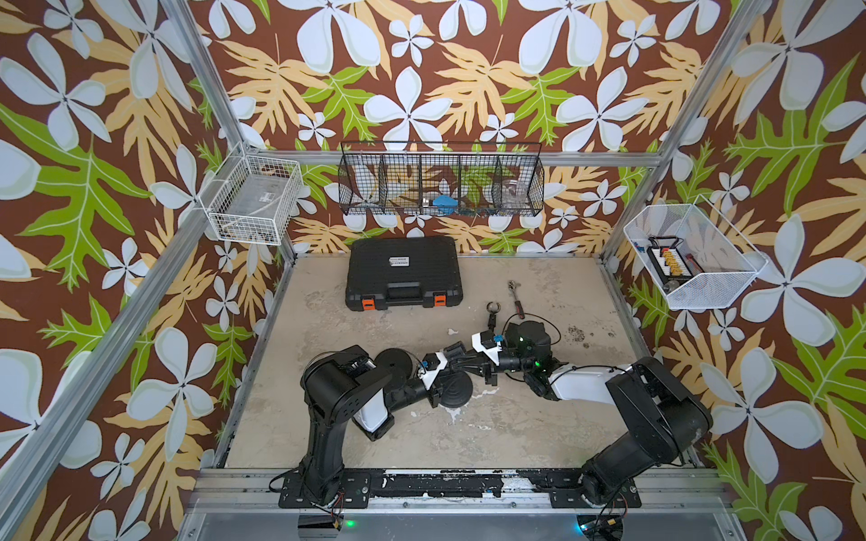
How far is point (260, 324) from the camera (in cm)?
108.7
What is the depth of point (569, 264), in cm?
122.4
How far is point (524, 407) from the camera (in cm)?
88.2
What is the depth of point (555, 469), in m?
0.792
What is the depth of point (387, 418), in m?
0.714
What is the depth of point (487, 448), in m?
0.820
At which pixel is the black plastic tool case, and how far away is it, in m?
(382, 272), 1.087 m
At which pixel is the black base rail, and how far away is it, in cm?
(326, 488), 65.4 cm
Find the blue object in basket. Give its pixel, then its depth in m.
(446, 204), 0.965 m
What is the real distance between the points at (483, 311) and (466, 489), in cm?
50.4
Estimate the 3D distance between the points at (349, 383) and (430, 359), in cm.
25.1
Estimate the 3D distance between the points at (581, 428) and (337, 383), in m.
0.658
